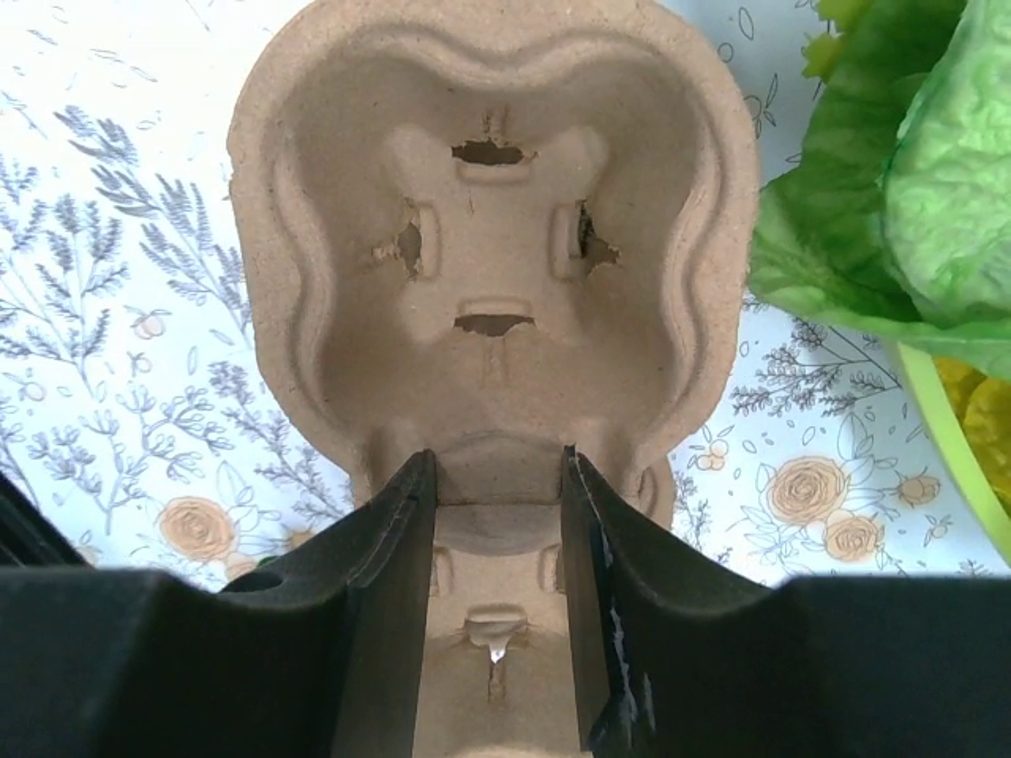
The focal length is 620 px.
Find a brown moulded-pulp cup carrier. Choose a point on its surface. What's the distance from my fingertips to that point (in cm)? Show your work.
Where the fingertips would meet: pixel (500, 465), depth ≈ 14.9 cm
Brown moulded-pulp cup carrier: pixel (496, 196), depth ≈ 16.1 cm
Forward = object depth − fingertip depth = 16.1 − 14.9 = 1.2 cm
Right of the fingertips ≈ -0.1 cm
Down from the fingertips ≈ -6.8 cm
Total distance = √(forward² + right² + down²) = √(1.2² + (-0.1)² + (-6.8)²) = 6.9 cm
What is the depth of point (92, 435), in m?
0.291
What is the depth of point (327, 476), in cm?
30.0
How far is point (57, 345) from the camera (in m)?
0.274
